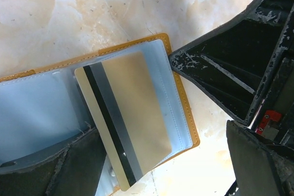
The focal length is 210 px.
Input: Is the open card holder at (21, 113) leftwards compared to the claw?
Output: yes
